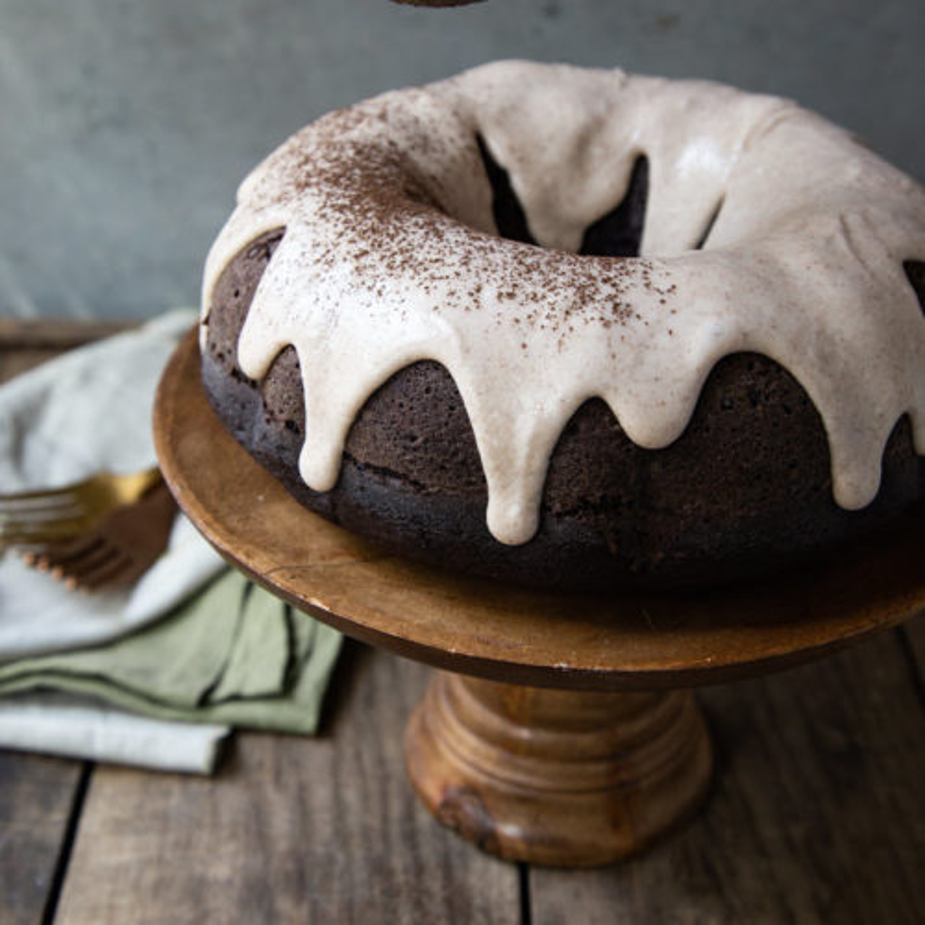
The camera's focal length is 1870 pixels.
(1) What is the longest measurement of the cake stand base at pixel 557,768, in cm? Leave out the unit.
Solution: 11.3
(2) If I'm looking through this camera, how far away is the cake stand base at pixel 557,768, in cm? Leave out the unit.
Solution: 69.4
